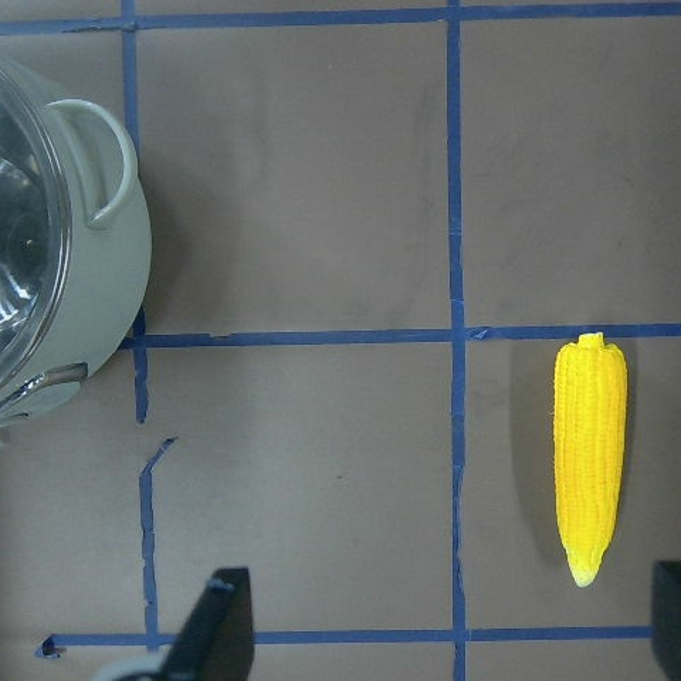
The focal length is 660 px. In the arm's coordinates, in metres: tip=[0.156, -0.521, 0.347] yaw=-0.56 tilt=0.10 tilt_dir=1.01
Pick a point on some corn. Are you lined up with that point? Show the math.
Corn: pixel (589, 372)
Going straight down, the gripper lands at: (419, 415)
Error right in the picture ~ 0.119 m
Error up in the picture ~ 0.032 m
Picture right, in the arm's axes = (cos(yaw), sin(yaw)) = (cos(-0.56), sin(-0.56)) = (0.847, -0.531)
Picture up, in the arm's axes = (-sin(yaw), cos(yaw)) = (0.531, 0.847)
Move = error right * picture right + error up * picture up = 0.119 * (0.847, -0.531) + 0.032 * (0.531, 0.847) = (0.118, -0.036) m
Goal = tip + move = (0.156, -0.521) + (0.118, -0.036) = (0.274, -0.557) m
Length of the move = sqrt(0.118**2 + (-0.036)**2) = 0.123 m
Lined up (within 0.02 m)? 0.123 >= 0.02, so no
